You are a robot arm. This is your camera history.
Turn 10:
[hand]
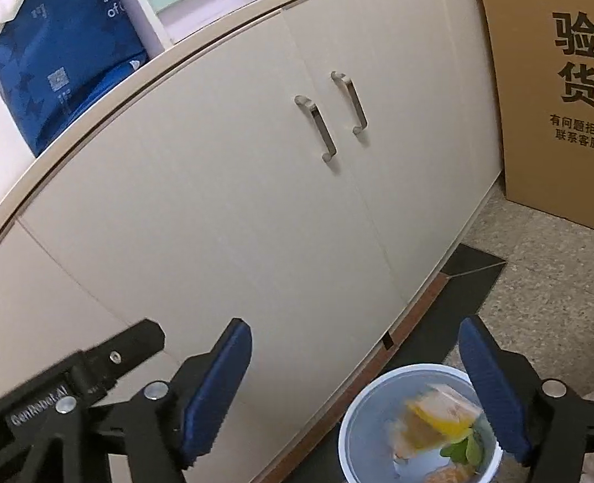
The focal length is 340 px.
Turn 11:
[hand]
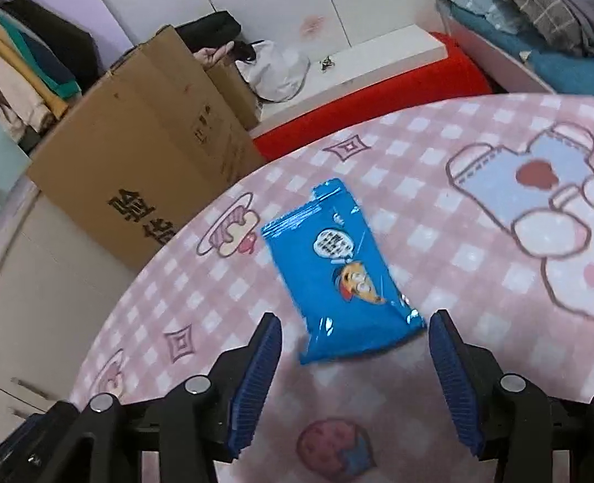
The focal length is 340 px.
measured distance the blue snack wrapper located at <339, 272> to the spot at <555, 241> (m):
0.092
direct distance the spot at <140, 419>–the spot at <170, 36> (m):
0.897
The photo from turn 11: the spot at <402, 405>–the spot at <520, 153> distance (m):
0.133
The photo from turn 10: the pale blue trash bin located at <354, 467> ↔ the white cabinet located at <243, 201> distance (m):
0.414
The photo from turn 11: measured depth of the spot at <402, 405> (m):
0.108
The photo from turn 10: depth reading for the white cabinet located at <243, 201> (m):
0.413
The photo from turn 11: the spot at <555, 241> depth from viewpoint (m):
0.109
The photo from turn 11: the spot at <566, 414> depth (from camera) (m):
0.055
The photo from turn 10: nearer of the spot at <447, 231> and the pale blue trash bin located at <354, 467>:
pale blue trash bin located at <354, 467>
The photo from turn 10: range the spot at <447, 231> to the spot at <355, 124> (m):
0.435
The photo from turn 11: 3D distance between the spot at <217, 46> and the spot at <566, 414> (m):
1.162
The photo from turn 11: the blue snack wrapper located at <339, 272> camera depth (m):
0.142
